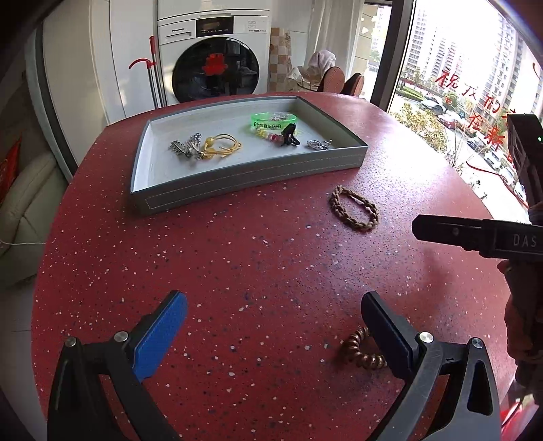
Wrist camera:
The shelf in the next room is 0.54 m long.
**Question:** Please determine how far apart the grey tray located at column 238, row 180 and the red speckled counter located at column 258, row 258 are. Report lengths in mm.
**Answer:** 86 millimetres

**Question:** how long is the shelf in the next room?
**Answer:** 0.54 m

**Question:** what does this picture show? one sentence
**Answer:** Black grippers over a red speckled table with a grey tray of small bands and a couple of brown twisted loops, in a room with a washing machine and a window.

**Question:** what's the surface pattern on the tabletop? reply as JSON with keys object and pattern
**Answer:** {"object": "tabletop", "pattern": "speckled"}

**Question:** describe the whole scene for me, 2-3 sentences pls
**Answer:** A red speckled tabletop holds a grey tray with a few small coiled bands in it, and two brown twisted loops lie on the table outside the tray. Black gripper fingers with blue pads reach in from the bottom, and another black gripper part comes in from the right. Behind the table there's a white front-loading washing machine, and a window on the right looks out on tall buildings.

